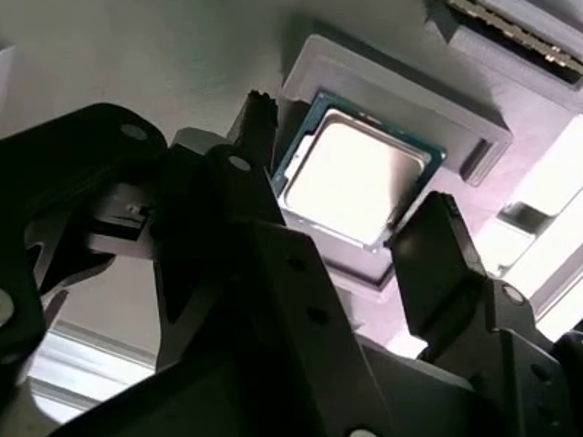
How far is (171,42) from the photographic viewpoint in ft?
0.485

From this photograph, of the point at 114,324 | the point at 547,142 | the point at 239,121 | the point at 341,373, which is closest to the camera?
the point at 341,373

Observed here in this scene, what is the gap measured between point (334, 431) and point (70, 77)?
127mm

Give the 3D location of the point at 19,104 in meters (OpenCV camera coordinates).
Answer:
(-0.075, -0.032, 0.160)

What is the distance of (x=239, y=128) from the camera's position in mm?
130

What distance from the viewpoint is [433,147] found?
0.147 metres

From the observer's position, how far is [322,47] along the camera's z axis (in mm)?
134

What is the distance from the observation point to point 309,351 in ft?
0.241

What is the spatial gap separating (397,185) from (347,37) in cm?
4.0

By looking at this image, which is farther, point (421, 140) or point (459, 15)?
point (421, 140)

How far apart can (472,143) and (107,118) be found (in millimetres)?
89

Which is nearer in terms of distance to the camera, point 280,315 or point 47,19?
point 280,315

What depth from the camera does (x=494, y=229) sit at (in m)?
0.181

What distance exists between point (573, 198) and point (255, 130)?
106mm

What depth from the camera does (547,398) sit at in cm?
8.7

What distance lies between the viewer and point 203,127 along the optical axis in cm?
16.1

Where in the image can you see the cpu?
(356, 172)

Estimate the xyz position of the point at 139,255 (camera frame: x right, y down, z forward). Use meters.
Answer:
(-0.028, 0.007, 0.107)
